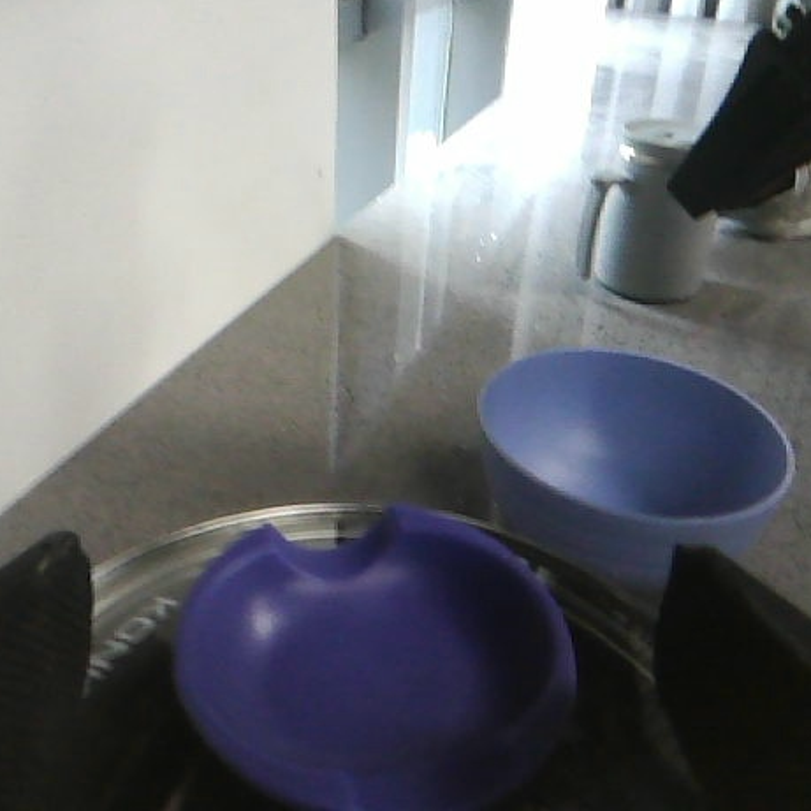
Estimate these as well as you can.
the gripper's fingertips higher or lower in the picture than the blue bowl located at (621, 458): lower
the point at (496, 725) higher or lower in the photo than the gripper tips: lower
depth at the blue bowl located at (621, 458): 479 mm
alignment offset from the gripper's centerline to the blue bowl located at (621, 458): 137 mm right, 150 mm down
